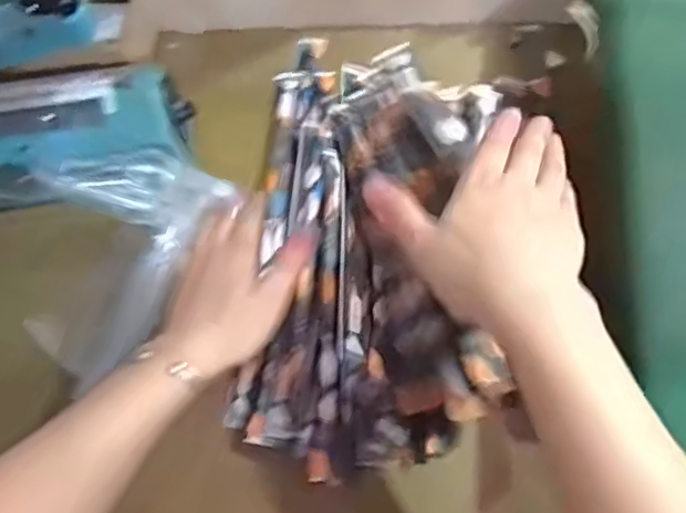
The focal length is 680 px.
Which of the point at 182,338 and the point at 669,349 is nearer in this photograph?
the point at 182,338

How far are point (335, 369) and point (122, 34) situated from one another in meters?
0.314

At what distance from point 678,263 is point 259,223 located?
0.367 m

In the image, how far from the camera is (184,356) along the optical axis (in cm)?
42.1

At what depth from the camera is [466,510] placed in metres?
0.477

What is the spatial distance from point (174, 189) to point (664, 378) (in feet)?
1.434

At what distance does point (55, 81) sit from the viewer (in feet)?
1.583

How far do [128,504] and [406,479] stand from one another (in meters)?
0.194

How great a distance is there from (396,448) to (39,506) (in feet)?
0.747

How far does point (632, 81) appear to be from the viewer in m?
0.591

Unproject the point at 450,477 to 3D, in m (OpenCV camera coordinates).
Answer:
(0.076, 0.156, 0.482)

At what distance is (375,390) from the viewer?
1.574 feet

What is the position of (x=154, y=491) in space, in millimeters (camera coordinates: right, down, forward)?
(-133, 165, 479)

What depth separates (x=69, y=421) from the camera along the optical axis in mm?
386

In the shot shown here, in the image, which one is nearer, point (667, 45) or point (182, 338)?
point (182, 338)

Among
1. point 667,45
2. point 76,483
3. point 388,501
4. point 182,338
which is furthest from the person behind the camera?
point 667,45

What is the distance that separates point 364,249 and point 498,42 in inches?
9.52

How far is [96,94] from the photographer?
48.8 centimetres

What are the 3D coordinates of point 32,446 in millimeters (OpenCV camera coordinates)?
(-169, 103, 370)

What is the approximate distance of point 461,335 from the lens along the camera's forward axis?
43.7 centimetres

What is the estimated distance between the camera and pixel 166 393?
41.3cm

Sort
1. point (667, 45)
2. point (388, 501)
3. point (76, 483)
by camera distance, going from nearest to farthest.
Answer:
point (76, 483) < point (388, 501) < point (667, 45)
